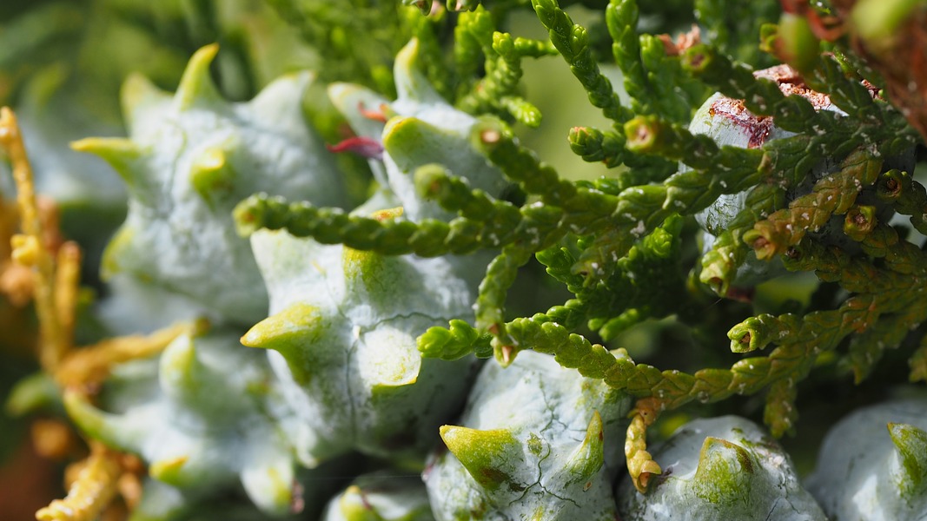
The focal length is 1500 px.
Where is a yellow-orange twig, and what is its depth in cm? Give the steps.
Pixel: (115, 354)
Opposite edges: (56, 379), (203, 320)
Span in the image = √((203 - 56)² + (379 - 320)²) = 158 px
Real span ≈ 1.2 cm
Distance = focal length × real span / span in the image = 1500 × 1.2 / 158 = 11.4 cm
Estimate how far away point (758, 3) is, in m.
0.099
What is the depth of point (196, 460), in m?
0.098
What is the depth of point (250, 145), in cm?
9.7
